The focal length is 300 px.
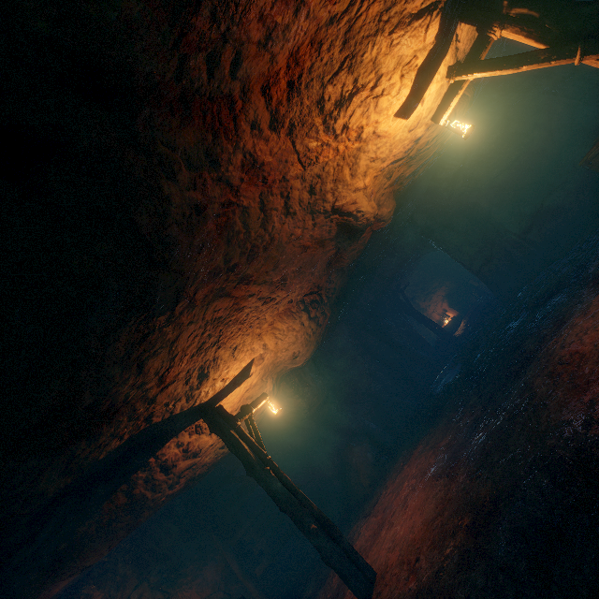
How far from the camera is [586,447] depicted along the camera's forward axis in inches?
137

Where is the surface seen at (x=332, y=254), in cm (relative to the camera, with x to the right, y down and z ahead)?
(89, -121, 801)

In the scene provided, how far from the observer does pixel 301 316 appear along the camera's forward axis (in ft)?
30.1

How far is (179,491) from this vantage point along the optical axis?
337 inches

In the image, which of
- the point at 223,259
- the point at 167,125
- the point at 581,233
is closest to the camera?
the point at 167,125

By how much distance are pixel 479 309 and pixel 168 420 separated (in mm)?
17539

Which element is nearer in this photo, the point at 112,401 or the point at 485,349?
the point at 112,401

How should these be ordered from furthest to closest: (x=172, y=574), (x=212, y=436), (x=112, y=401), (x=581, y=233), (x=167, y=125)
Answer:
(x=172, y=574)
(x=581, y=233)
(x=212, y=436)
(x=112, y=401)
(x=167, y=125)

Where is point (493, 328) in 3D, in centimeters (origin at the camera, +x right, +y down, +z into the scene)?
(732, 108, 1128)

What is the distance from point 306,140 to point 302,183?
2.67 ft

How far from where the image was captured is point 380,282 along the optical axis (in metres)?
14.8

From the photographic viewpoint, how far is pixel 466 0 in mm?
4344

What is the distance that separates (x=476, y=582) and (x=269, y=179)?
19.6 feet

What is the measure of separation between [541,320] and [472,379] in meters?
2.63

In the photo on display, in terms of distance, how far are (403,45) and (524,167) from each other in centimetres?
1026

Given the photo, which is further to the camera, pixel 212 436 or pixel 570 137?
pixel 570 137

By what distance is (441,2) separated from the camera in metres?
4.07

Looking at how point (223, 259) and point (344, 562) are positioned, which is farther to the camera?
point (344, 562)

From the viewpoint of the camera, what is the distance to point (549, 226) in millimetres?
11000

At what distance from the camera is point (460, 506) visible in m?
4.76

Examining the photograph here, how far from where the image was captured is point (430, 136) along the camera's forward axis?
6746 mm

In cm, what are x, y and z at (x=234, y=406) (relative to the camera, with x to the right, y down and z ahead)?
(-196, 322, 901)

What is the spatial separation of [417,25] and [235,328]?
6079mm
